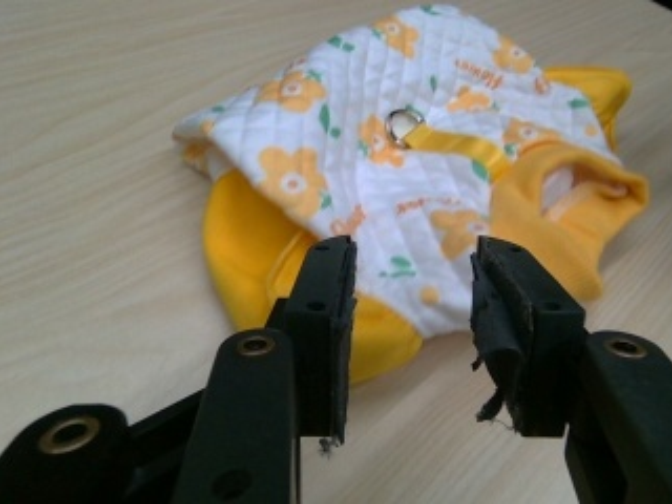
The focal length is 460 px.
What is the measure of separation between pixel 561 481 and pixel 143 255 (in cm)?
16.9

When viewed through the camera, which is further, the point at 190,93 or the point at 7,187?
the point at 190,93

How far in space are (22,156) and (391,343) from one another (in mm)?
178

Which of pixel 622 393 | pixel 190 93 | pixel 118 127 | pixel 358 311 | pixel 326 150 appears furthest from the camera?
pixel 190 93

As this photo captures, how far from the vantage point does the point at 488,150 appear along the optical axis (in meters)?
0.199

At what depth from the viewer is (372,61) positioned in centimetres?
21.8

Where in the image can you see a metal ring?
(404, 124)

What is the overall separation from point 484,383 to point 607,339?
100 millimetres

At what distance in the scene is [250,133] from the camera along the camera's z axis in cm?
16.3

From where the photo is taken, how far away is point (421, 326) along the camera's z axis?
0.145 meters

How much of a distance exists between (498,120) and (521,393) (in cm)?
17.0

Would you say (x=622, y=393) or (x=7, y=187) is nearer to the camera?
(x=622, y=393)

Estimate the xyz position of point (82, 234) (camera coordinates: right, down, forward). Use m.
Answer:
(-0.097, -0.007, 0.183)

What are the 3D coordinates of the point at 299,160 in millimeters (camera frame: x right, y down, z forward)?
(-13, -32, 162)

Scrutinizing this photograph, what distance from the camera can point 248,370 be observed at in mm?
66

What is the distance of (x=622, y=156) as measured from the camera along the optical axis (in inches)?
10.58

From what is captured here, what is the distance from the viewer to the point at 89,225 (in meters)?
0.186

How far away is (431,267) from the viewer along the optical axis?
15.4 cm
